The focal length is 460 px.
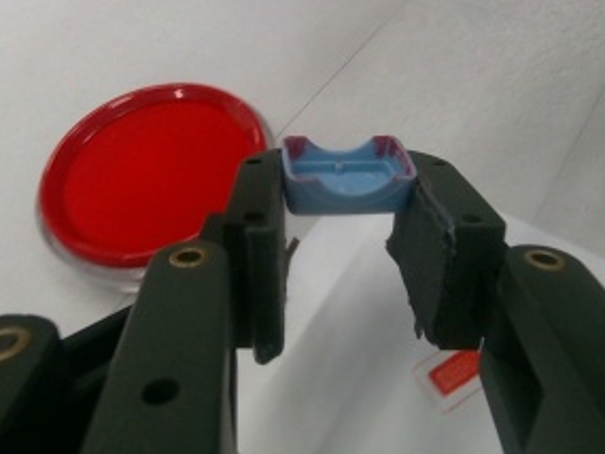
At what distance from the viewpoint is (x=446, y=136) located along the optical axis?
16.2 cm

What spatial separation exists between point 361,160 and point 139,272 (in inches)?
3.11

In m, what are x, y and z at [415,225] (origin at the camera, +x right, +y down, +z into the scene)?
(0.020, 0.000, 0.083)

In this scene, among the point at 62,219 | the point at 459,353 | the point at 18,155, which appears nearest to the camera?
the point at 459,353

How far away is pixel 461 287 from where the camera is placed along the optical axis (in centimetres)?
7.0

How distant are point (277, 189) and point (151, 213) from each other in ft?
0.238

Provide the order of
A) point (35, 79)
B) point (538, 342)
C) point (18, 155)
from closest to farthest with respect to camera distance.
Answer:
point (538, 342)
point (18, 155)
point (35, 79)

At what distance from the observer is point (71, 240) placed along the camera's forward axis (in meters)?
0.135

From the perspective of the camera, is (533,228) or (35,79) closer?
(533,228)

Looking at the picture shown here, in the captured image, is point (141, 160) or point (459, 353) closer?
point (459, 353)

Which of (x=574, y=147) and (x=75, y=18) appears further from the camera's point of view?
(x=75, y=18)

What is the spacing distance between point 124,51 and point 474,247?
0.197 m

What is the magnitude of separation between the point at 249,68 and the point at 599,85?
0.446 feet

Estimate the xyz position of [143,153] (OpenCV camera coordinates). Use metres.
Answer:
(-0.054, -0.025, 0.156)

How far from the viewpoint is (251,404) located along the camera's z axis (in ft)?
0.387

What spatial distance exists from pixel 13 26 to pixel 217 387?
260 millimetres

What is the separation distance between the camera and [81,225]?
140 millimetres

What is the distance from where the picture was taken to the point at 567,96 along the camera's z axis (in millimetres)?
167

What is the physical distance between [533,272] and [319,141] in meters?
0.115

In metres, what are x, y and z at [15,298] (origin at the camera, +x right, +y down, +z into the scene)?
(-0.090, 0.022, 0.145)

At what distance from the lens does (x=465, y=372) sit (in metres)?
0.117

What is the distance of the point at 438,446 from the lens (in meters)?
0.108

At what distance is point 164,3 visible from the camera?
9.08 inches
